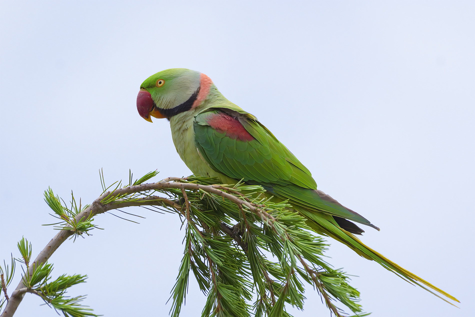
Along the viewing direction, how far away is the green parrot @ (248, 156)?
64 cm.
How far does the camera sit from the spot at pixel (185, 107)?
71 cm.
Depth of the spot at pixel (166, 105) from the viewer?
72 cm.
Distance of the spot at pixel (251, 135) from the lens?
65 cm.
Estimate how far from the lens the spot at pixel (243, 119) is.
66 cm.
